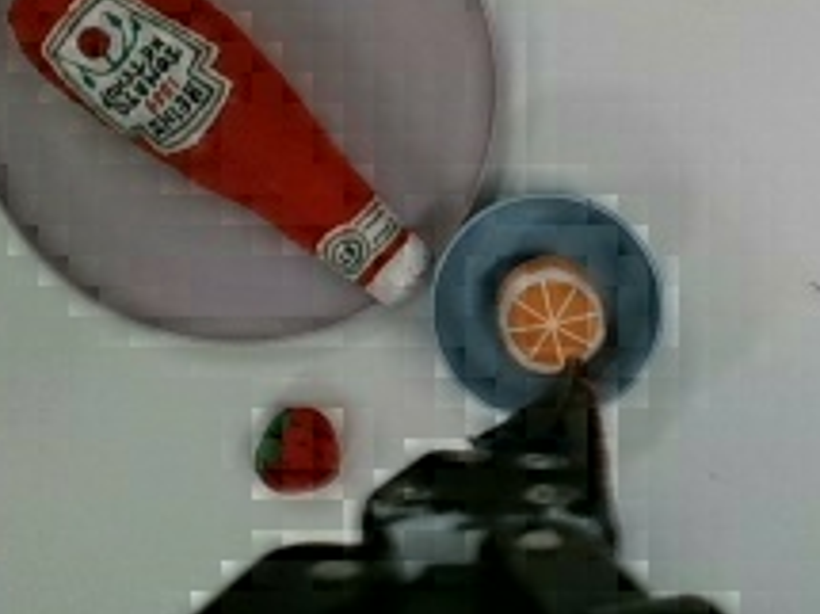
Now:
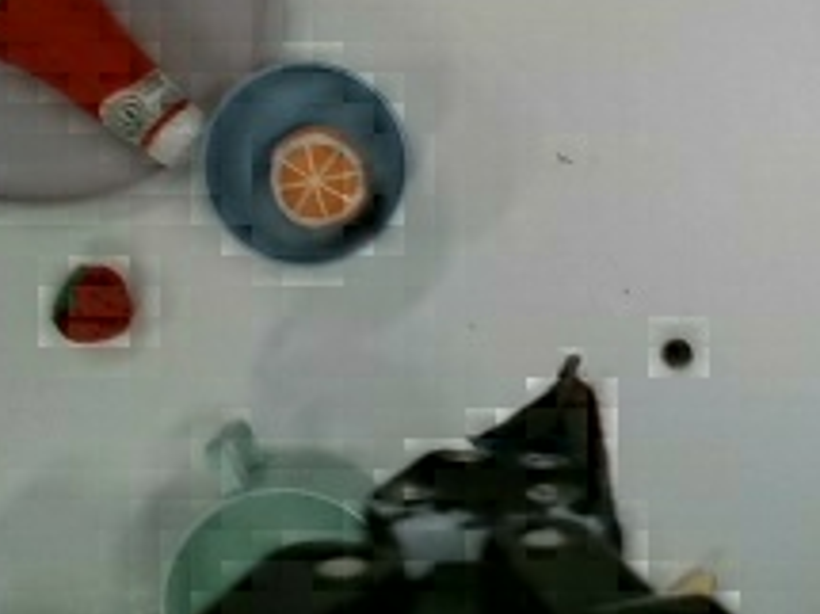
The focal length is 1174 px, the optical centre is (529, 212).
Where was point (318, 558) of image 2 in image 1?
on the gripper
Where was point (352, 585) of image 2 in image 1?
on the gripper
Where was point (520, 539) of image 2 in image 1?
on the gripper
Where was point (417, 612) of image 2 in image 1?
on the gripper
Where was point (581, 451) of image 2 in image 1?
on the gripper
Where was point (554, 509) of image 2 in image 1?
on the gripper
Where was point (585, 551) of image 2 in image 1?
on the gripper
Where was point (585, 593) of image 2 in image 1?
on the gripper
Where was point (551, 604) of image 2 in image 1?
on the gripper
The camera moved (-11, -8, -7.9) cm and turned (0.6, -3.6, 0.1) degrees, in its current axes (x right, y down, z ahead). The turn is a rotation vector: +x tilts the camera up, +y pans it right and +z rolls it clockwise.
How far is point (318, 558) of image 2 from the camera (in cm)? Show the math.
Same point in image 1: it moves with the camera, so can't triangulate
Estimated depth ~ 10.3 cm
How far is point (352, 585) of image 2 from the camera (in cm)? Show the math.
Same point in image 1: it moves with the camera, so can't triangulate
Estimated depth ~ 10.0 cm
